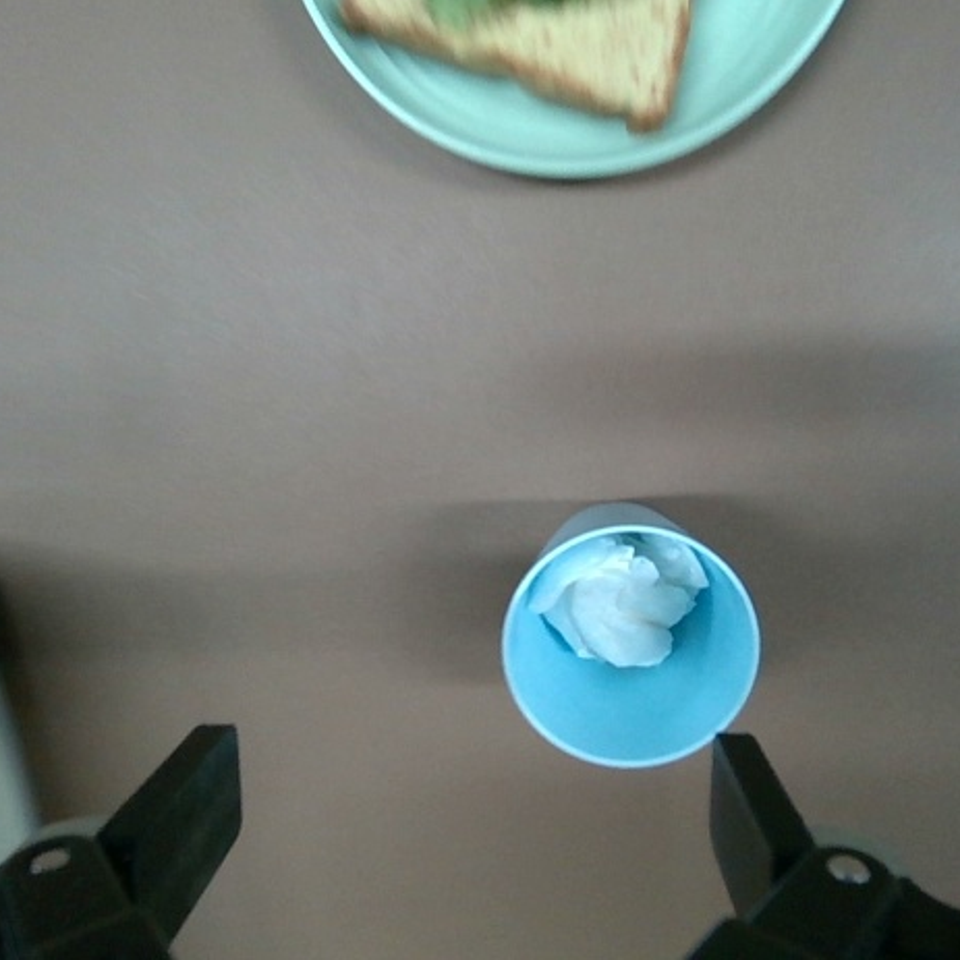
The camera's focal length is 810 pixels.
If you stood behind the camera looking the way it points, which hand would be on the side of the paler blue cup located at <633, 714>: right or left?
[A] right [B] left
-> [A]
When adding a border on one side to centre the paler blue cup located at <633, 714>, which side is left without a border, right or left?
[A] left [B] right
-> [A]
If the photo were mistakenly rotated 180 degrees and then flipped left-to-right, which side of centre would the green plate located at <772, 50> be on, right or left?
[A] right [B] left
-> [A]
